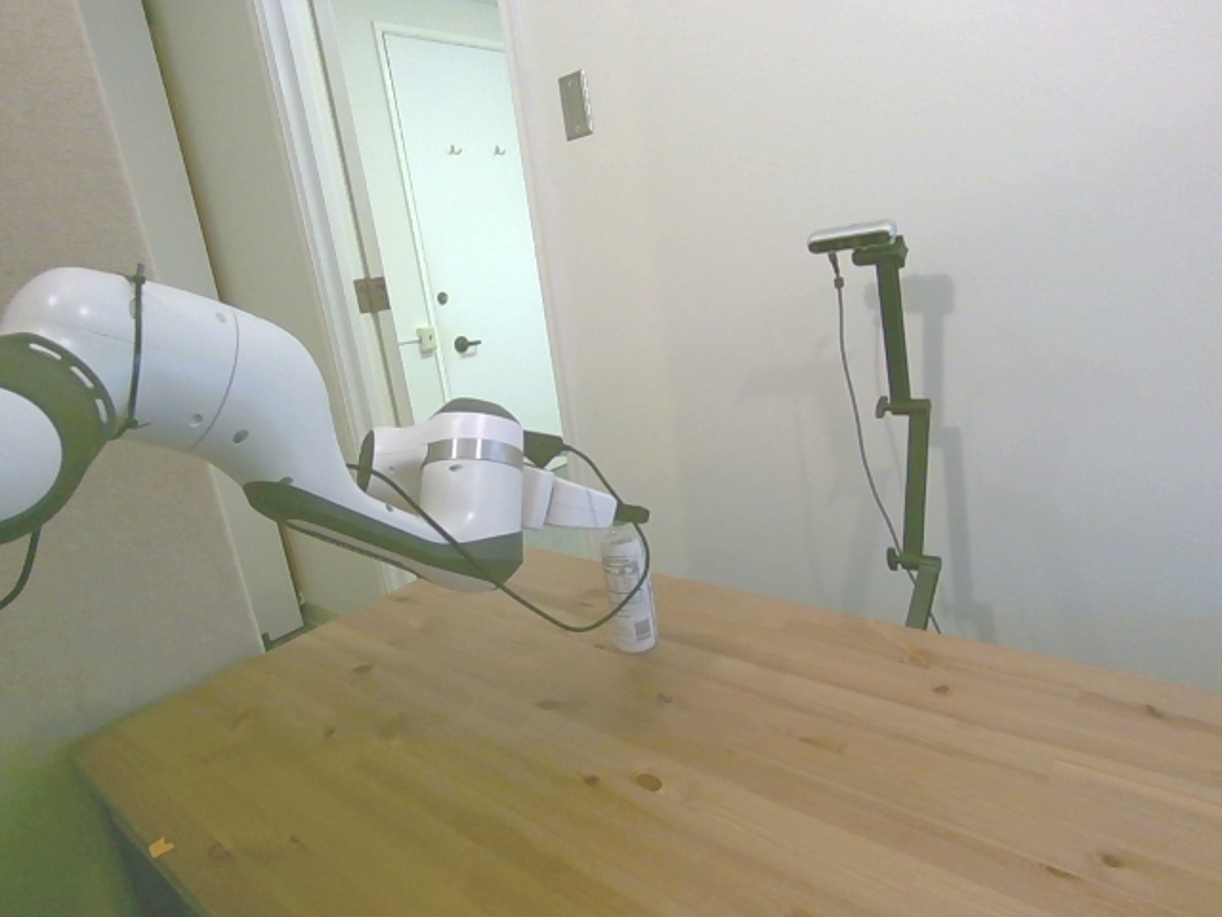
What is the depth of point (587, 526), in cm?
80.8
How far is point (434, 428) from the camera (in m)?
0.710
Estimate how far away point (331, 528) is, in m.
0.581
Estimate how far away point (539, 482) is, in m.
0.786
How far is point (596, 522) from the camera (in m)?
0.814
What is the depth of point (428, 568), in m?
0.660
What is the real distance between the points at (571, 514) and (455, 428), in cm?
16.8
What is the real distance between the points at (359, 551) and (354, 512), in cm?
5.5
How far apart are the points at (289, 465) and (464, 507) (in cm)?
17.1
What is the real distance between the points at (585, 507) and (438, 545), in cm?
19.8
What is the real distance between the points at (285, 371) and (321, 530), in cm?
13.0
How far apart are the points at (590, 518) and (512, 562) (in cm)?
13.9
